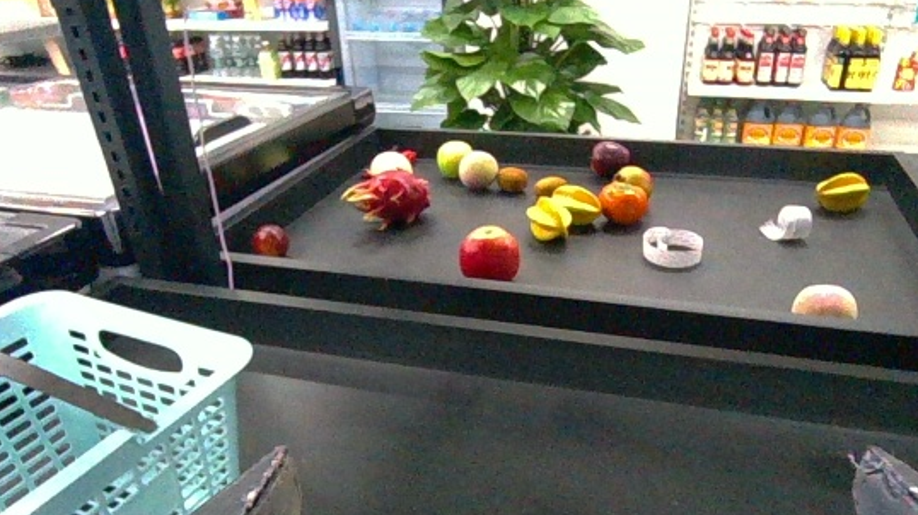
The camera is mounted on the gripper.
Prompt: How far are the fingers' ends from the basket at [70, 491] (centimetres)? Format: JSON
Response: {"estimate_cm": 44.2}

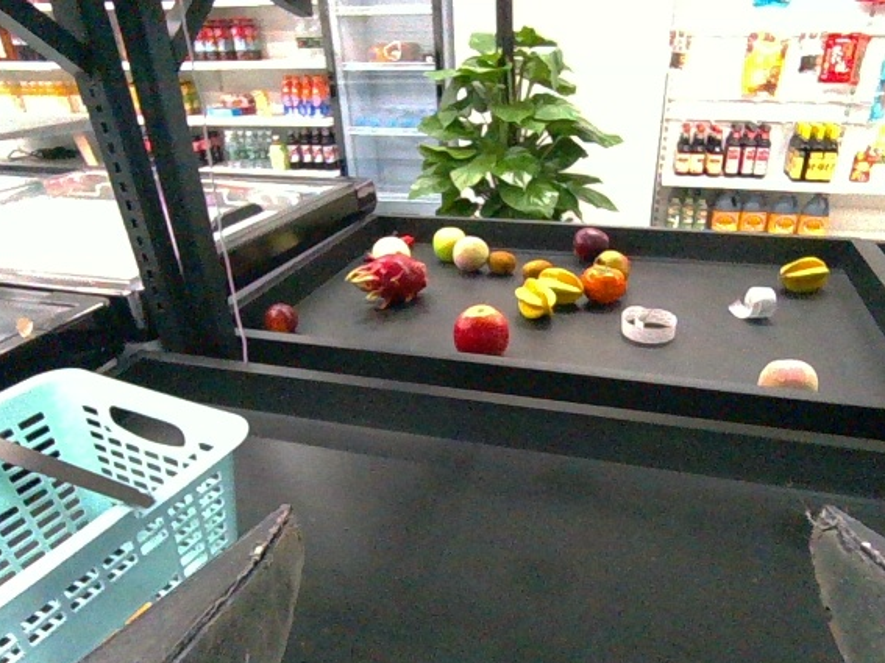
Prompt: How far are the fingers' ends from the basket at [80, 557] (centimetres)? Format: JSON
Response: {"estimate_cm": 44.1}

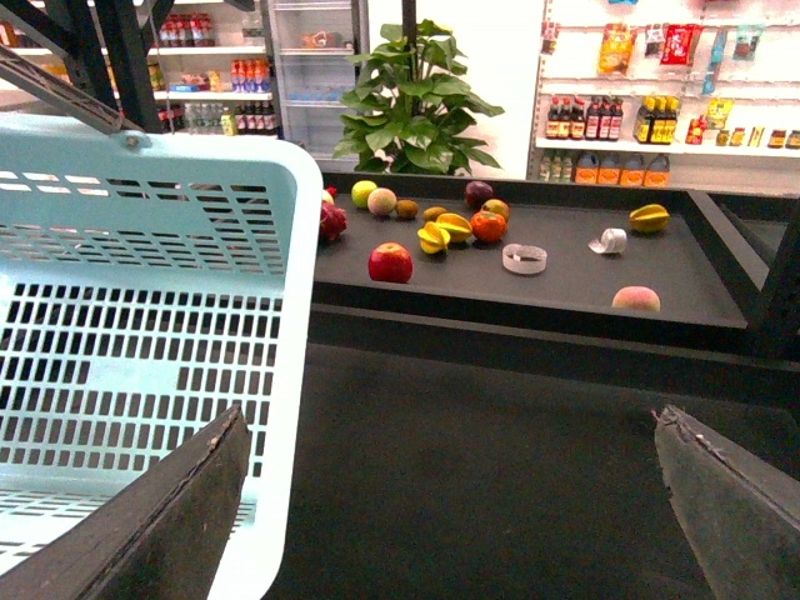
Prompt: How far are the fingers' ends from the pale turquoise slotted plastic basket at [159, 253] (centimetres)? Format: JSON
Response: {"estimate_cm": 42.1}

